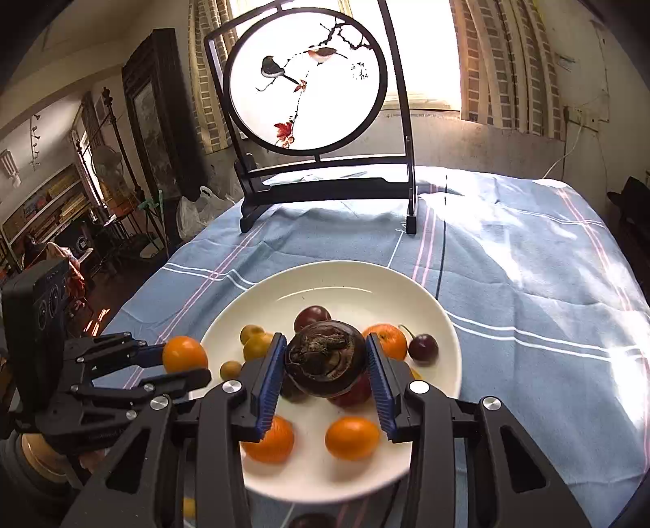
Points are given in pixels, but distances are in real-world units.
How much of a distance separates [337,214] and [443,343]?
0.341 m

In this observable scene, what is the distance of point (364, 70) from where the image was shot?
303 millimetres

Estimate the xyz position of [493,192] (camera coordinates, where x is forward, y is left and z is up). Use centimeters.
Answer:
(43.8, -36.7, 18.4)

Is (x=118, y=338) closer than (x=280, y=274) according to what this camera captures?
Yes

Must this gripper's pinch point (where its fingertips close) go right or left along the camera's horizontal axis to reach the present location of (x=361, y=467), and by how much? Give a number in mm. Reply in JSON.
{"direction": "right", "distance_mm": 25}

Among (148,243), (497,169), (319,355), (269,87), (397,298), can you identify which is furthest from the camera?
(148,243)

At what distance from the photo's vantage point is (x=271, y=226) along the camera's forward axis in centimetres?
46.7

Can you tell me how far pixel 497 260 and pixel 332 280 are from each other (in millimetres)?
233

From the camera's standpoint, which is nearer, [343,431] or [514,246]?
[343,431]

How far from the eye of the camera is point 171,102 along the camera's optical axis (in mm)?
1027

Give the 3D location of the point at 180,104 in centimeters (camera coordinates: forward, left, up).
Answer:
(109.2, 91.6, 108.2)

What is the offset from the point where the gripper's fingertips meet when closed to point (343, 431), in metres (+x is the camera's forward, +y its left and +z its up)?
(0.022, -0.011, -0.072)

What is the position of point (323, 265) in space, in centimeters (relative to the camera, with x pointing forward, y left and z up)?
(30.5, 0.4, 1.4)

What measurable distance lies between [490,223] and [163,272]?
2.042ft

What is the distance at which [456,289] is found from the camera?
0.905ft

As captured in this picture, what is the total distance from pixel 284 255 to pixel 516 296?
348mm

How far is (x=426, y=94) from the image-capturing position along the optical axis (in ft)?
2.540

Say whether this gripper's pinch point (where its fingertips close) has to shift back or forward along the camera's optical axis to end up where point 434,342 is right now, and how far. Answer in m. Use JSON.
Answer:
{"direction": "forward", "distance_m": 0.064}

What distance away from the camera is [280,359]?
10.7 centimetres

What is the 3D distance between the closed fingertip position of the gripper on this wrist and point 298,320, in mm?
116

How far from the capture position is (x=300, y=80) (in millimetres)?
335

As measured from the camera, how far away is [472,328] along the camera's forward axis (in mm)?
230

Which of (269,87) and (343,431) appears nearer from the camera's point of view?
(343,431)

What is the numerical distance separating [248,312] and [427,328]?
201 mm

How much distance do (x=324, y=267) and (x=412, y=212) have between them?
0.625 ft

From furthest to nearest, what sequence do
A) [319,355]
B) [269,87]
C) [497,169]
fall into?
[497,169], [269,87], [319,355]

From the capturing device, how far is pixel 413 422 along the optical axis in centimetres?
6.4
